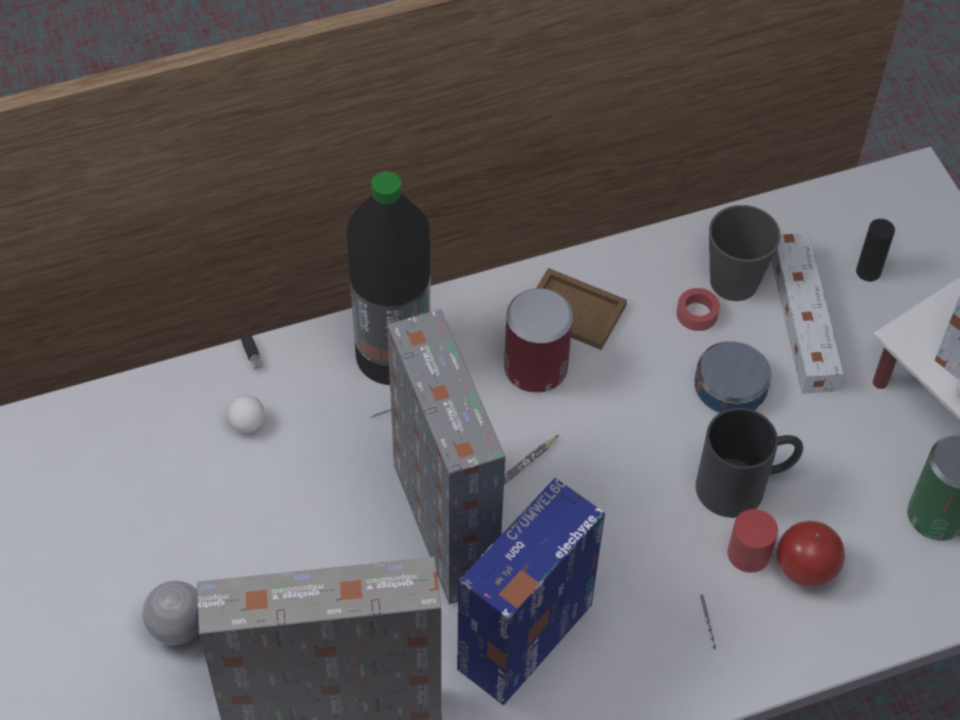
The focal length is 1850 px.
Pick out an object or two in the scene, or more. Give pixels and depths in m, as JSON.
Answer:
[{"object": "cup", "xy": [743, 243], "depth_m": 2.203}, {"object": "ball", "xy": [171, 612], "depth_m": 1.891}]

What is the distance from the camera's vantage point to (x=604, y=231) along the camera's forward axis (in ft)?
8.219

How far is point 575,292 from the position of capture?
2201 millimetres

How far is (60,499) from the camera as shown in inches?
80.15

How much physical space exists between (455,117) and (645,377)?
386 mm

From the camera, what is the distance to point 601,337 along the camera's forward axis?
215.4 cm

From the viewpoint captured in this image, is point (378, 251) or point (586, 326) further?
point (586, 326)

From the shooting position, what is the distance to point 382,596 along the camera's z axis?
5.428 ft

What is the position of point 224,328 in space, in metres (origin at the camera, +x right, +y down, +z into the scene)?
(-0.329, -0.041, 2.383)

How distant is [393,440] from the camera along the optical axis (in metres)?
2.015

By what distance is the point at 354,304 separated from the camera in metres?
2.035

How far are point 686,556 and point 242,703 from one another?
0.525 meters

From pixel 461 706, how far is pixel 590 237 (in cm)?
81.3

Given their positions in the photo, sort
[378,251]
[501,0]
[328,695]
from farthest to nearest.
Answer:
[501,0], [378,251], [328,695]

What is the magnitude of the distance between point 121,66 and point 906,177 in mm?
1751

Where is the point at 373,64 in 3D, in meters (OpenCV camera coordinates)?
(-0.120, -0.333, 2.082)

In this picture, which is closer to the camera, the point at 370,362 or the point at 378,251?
the point at 378,251

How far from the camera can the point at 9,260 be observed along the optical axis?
2.134 m
